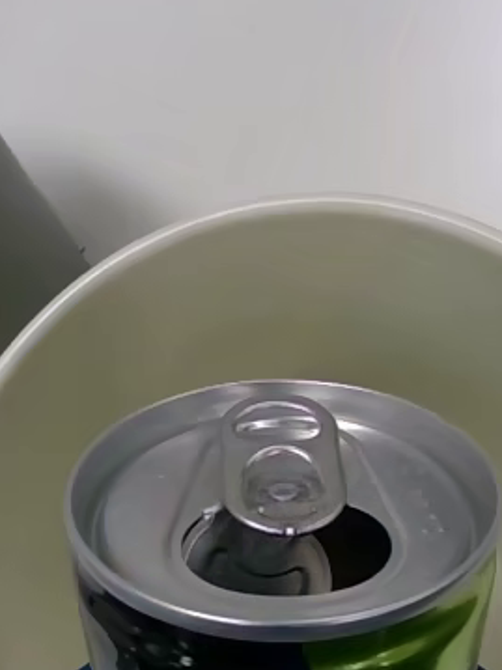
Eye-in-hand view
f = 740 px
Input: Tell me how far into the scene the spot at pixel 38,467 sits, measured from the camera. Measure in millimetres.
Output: I'd estimate 235mm.
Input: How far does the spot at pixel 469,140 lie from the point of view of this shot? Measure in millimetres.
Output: About 468mm from the camera.
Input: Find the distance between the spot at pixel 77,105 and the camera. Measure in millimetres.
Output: 554mm or so.
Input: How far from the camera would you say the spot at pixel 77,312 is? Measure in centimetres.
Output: The spot at pixel 77,312 sits about 22.8cm away.
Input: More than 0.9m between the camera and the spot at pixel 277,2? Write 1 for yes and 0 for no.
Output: 0
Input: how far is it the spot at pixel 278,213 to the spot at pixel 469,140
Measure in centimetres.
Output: Around 29.5cm.
